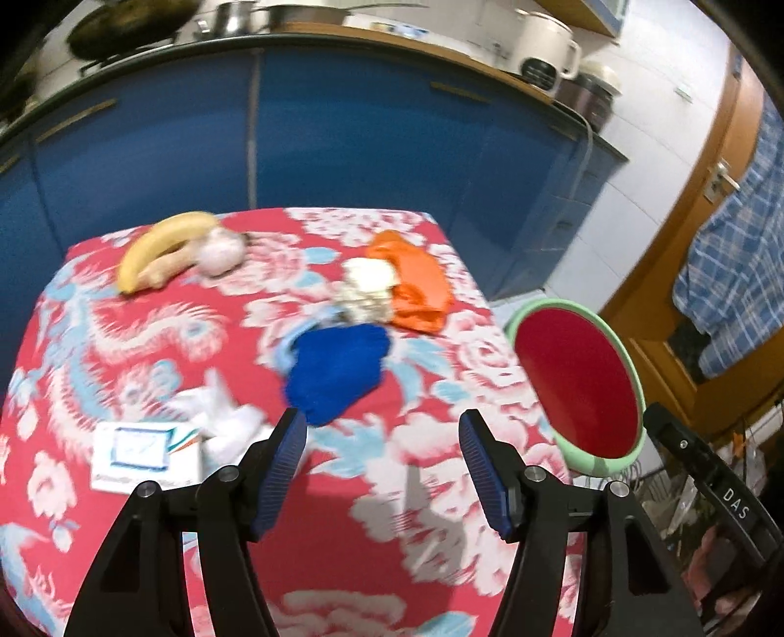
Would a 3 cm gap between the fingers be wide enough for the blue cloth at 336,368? no
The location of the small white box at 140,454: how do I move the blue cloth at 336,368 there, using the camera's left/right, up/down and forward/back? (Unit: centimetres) left: 11.7 cm / down: 5.1 cm / back: 7.3 cm
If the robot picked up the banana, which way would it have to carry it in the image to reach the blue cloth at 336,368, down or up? down
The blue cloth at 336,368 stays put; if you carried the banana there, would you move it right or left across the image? right
